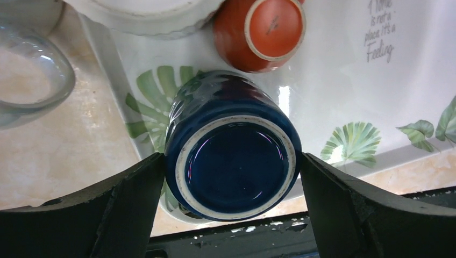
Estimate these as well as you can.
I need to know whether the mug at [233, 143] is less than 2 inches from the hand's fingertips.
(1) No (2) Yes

(2)

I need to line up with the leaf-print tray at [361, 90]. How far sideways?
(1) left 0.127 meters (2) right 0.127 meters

(2)

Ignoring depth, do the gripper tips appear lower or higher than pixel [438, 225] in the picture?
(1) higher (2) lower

(1)

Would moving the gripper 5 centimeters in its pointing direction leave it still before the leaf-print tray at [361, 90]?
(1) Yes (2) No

(1)

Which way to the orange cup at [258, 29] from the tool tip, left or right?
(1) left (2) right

(2)

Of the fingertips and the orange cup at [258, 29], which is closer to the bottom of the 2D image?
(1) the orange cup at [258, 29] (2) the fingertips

(2)

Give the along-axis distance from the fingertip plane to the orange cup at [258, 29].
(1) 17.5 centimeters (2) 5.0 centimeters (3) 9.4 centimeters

(2)

